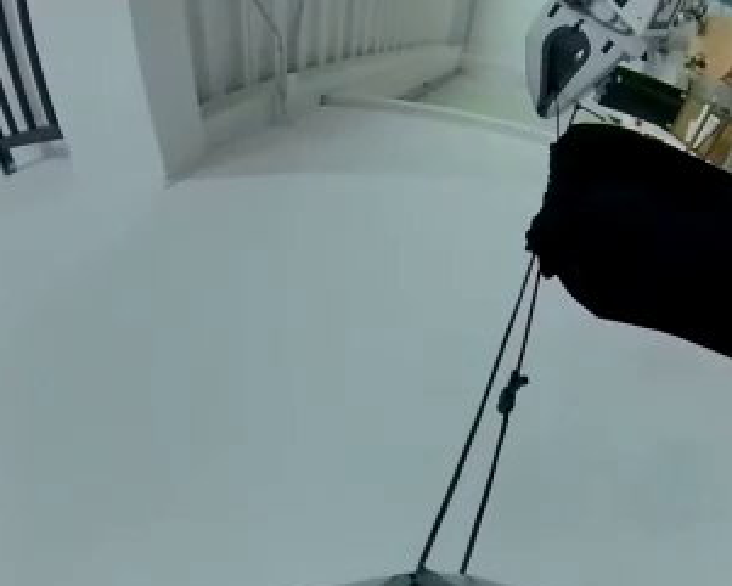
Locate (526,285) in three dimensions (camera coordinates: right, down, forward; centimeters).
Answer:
(33.2, -2.6, 73.4)

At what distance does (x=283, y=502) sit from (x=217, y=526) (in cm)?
8.7

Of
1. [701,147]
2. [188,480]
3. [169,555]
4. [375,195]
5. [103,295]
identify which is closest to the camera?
[169,555]

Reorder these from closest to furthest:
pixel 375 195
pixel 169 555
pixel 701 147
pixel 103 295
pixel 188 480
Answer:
1. pixel 169 555
2. pixel 188 480
3. pixel 103 295
4. pixel 375 195
5. pixel 701 147

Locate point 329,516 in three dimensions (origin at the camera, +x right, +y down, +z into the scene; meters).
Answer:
(-0.050, 0.262, 0.382)

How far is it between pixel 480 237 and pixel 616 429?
21.84 inches

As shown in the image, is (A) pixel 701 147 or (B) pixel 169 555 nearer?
(B) pixel 169 555

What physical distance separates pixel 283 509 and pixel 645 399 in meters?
0.615

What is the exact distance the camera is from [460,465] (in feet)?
1.395

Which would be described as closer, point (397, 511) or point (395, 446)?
point (397, 511)

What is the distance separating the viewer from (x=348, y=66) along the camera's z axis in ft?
7.480

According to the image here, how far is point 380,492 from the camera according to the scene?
15.96 inches

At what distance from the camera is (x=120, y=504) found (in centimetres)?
38.8

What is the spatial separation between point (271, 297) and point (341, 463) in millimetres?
360

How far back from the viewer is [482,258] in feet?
2.664

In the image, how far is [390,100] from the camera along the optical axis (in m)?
1.892

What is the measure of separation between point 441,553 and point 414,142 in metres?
1.428

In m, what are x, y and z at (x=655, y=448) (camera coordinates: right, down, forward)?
(0.459, 0.223, 0.436)

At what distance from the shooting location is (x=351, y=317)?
65.4 cm

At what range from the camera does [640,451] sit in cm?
43.5

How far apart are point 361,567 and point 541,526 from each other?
234mm

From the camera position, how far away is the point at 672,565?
293mm

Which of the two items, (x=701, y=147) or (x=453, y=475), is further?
(x=701, y=147)
